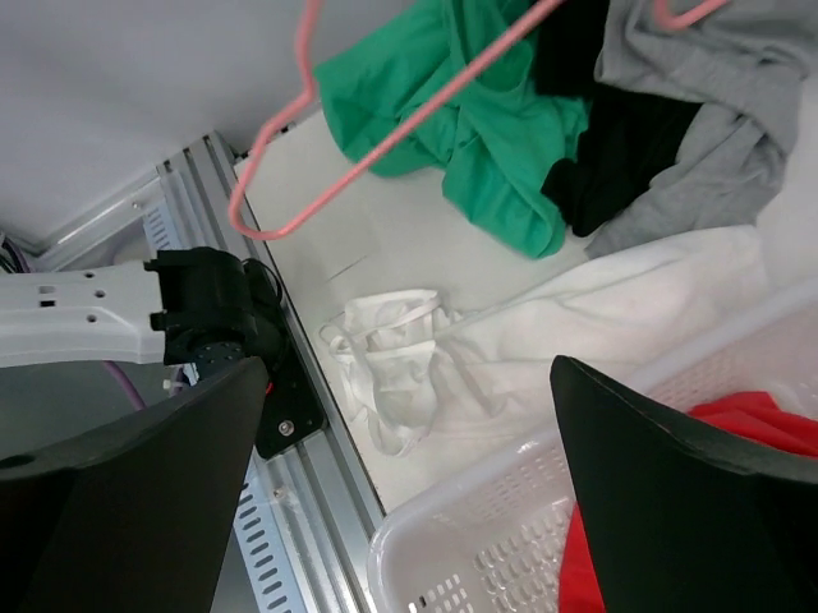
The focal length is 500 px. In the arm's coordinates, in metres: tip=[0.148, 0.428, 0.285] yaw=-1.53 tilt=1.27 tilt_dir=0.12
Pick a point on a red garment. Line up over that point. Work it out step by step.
Red garment: pixel (750, 415)
Spot straight below the gripper: (501, 459)
Offset right in the picture ≈ 0.171 m
Offset up in the picture ≈ 0.019 m
Picture right, in the arm's axes = (cos(yaw), sin(yaw)) = (cos(-1.53), sin(-1.53)) = (0.041, -0.999)
Picture up, in the arm's axes = (-sin(yaw), cos(yaw)) = (0.999, 0.041)
Move = offset right × picture right + offset up × picture up = 0.171 × (0.041, -0.999) + 0.019 × (0.999, 0.041) = (0.026, -0.170) m
New position = tip + move = (0.148, 0.428) + (0.026, -0.170) = (0.174, 0.258) m
Length of the move = √(0.026² + (-0.170)²) = 0.172 m
Lined up already (within 0.02 m)? 0.172 ≥ 0.02, so no
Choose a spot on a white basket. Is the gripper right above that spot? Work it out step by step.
White basket: pixel (473, 545)
Spot straight below the gripper: (501, 459)
Offset right in the picture ≈ -0.025 m
Offset up in the picture ≈ -0.064 m
Picture right, in the arm's axes = (cos(yaw), sin(yaw)) = (cos(-1.53), sin(-1.53)) = (0.041, -0.999)
Picture up, in the arm's axes = (-sin(yaw), cos(yaw)) = (0.999, 0.041)
Move = offset right × picture right + offset up × picture up = -0.025 × (0.041, -0.999) + (-0.064) × (0.999, 0.041) = (-0.065, 0.022) m
New position = tip + move = (0.148, 0.428) + (-0.065, 0.022) = (0.083, 0.450) m
Length of the move = √((-0.065)² + 0.022²) = 0.069 m
Lined up (within 0.02 m)? 0.069 ≥ 0.02, so no
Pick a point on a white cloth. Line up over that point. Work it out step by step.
White cloth: pixel (444, 386)
Spot straight below the gripper: (501, 459)
Offset right in the picture ≈ -0.041 m
Offset up in the picture ≈ 0.057 m
Picture right, in the arm's axes = (cos(yaw), sin(yaw)) = (cos(-1.53), sin(-1.53)) = (0.041, -0.999)
Picture up, in the arm's axes = (-sin(yaw), cos(yaw)) = (0.999, 0.041)
Move = offset right × picture right + offset up × picture up = -0.041 × (0.041, -0.999) + 0.057 × (0.999, 0.041) = (0.055, 0.043) m
New position = tip + move = (0.148, 0.428) + (0.055, 0.043) = (0.203, 0.471) m
Length of the move = √(0.055² + 0.043²) = 0.070 m
Lined up already (within 0.02 m)? 0.070 ≥ 0.02, so no
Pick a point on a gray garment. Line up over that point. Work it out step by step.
Gray garment: pixel (743, 63)
Spot straight below the gripper: (501, 459)
Offset right in the picture ≈ 0.218 m
Offset up in the picture ≈ 0.290 m
Picture right, in the arm's axes = (cos(yaw), sin(yaw)) = (cos(-1.53), sin(-1.53)) = (0.041, -0.999)
Picture up, in the arm's axes = (-sin(yaw), cos(yaw)) = (0.999, 0.041)
Move = offset right × picture right + offset up × picture up = 0.218 × (0.041, -0.999) + 0.290 × (0.999, 0.041) = (0.299, -0.206) m
New position = tip + move = (0.148, 0.428) + (0.299, -0.206) = (0.447, 0.222) m
Length of the move = √(0.299² + (-0.206)²) = 0.363 m
Lined up already (within 0.02 m)? 0.363 ≥ 0.02, so no
